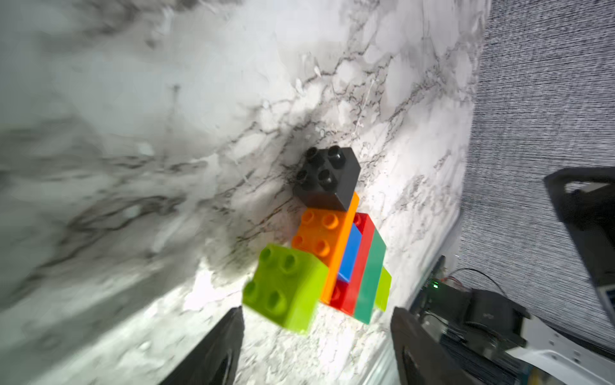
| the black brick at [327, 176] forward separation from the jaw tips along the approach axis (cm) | 3.9 |
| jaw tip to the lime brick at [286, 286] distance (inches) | 0.9 |
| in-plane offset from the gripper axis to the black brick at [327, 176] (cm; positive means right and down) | [0.7, -4.7] |
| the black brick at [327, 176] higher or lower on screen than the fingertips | higher |
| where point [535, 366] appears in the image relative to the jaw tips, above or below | below |
